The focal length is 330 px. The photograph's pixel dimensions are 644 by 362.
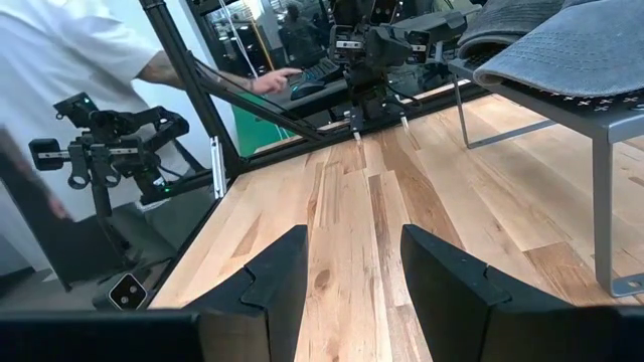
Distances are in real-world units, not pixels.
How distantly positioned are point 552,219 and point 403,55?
32.9 centimetres

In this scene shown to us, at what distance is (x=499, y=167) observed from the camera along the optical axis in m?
0.435

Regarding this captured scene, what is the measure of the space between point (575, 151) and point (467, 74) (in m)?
0.168

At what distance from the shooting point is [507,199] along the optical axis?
371mm

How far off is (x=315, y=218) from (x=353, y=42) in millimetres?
293

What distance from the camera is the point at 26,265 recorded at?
11.035ft

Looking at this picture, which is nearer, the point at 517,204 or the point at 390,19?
the point at 517,204

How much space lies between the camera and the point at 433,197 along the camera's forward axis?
42.8cm

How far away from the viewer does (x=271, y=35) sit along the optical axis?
384.5cm

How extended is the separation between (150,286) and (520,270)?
46.3 cm

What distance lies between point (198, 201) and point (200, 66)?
0.308 m

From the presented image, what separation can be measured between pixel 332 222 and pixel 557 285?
270 mm

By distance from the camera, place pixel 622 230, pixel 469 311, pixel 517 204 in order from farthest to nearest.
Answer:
pixel 517 204 → pixel 622 230 → pixel 469 311

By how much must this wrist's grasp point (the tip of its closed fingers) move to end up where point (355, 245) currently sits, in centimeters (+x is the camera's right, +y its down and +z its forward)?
(2.3, 5.9, 28.5)

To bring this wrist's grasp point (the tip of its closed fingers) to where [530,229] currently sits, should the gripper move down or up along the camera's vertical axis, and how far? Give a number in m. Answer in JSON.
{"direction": "down", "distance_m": 0.029}

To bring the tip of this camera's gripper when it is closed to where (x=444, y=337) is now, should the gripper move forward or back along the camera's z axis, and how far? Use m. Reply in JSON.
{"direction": "back", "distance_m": 0.034}

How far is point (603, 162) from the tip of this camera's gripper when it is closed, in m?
0.182

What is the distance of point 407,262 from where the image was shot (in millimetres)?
97

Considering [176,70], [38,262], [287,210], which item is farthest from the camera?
[38,262]

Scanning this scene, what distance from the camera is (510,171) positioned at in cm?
41.7

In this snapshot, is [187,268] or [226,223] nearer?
[187,268]

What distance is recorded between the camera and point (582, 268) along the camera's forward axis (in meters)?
0.262

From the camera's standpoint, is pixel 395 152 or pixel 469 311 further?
pixel 395 152

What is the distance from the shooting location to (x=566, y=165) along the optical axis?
1.276 ft

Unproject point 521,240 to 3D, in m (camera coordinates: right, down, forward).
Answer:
(0.186, 0.057, 0.311)

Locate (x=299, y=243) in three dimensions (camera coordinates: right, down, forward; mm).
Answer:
(-8, 17, 88)

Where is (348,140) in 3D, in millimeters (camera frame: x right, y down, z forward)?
(48, -96, 750)
